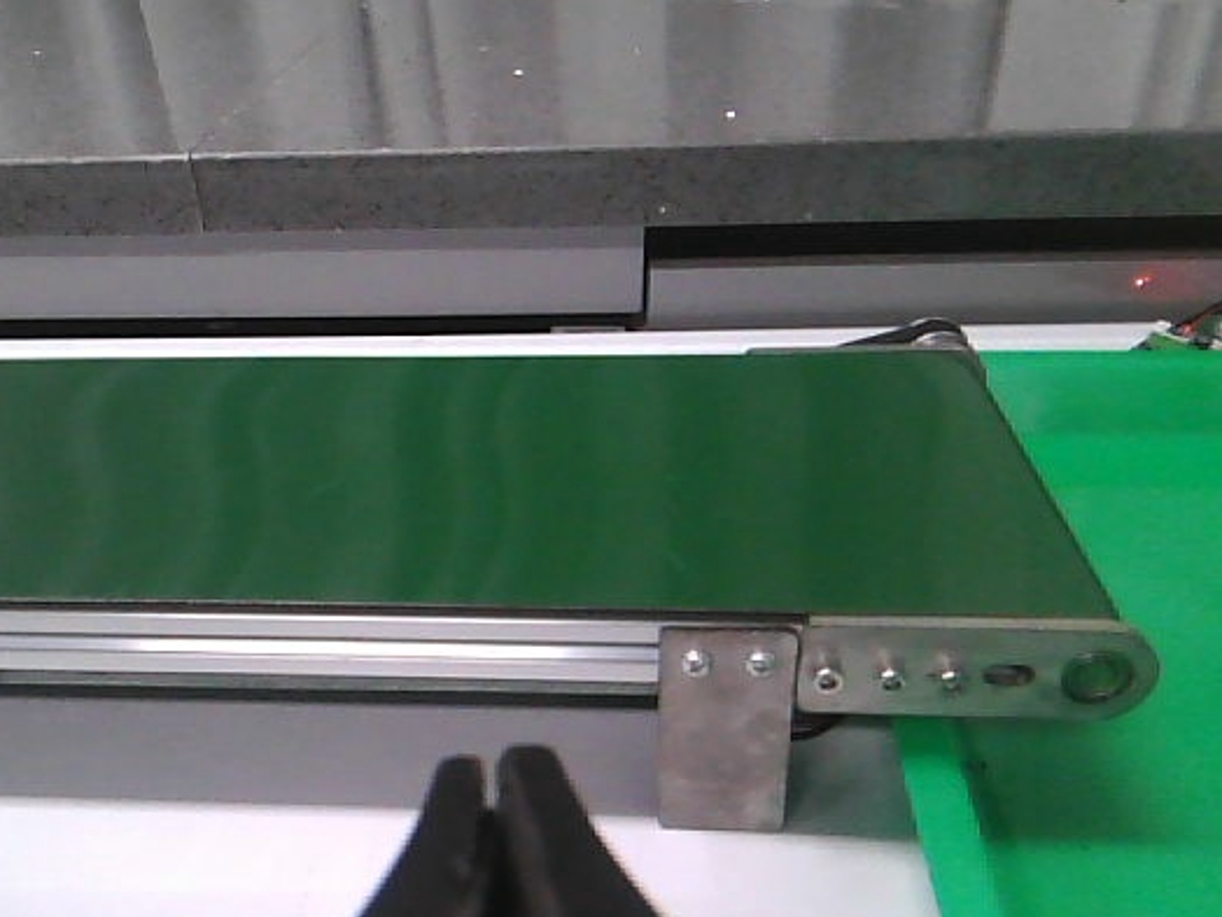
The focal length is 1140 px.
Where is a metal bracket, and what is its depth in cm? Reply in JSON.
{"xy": [728, 731], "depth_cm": 29.6}
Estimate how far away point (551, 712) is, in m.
0.365
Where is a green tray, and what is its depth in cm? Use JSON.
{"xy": [1113, 859], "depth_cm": 29.6}
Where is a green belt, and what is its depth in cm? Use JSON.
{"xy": [357, 474], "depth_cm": 35.2}
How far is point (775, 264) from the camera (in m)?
0.586
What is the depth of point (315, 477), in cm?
35.2
